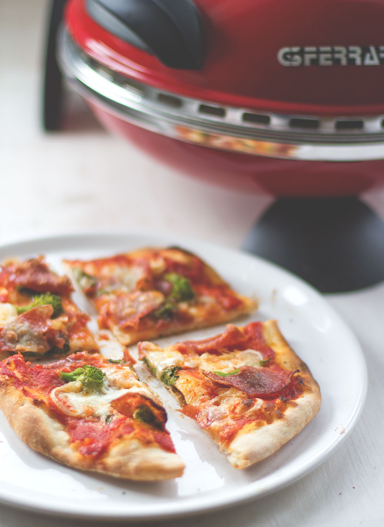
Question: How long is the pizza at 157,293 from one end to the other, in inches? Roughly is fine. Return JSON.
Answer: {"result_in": 5}

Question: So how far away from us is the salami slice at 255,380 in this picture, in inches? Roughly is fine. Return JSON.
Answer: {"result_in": 21}

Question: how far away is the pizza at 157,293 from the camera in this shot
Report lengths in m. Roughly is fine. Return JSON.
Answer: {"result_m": 0.63}

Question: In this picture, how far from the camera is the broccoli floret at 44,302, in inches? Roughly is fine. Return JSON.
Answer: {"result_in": 24}

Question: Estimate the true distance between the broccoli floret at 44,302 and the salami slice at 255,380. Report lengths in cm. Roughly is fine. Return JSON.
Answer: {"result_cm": 16}

